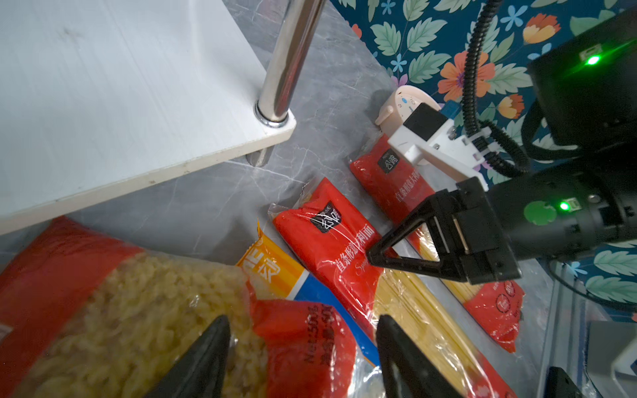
Which is the more faraway one, the point at [180, 131] or the point at [260, 118]?
1. the point at [260, 118]
2. the point at [180, 131]
=> 1.
Quick one: depth of the point at [438, 322]?
1. 24.3 centimeters
2. 94.8 centimeters
3. 60.2 centimeters
4. 38.2 centimeters
=> 1.
Taking the point at [82, 105] as the closer one, how much farther is the point at [361, 75]?
1. 13.1 centimeters
2. 26.4 centimeters
3. 106.7 centimeters
4. 53.1 centimeters
=> 2.
Estimate the real-world distance between the point at [484, 372] and the point at [180, 131].
1. 35.4 centimeters
2. 52.1 centimeters
=> 1.
From this vantage point, how far off is the point at [555, 203]?
1. 7.0 centimeters
2. 14.0 centimeters
=> 2.
what is distance of the point at [484, 372] to the camera
1. 23.0 centimeters
2. 46.9 centimeters
3. 32.8 centimeters
4. 16.1 centimeters
=> 1.
The point at [361, 75] to the point at [438, 322], how far?
1. 37.5 centimeters
2. 70.0 centimeters
3. 20.1 centimeters
=> 1.
distance from the point at [82, 105] to the point at [555, 203]?
1. 30.1 centimeters
2. 42.3 centimeters
=> 1.
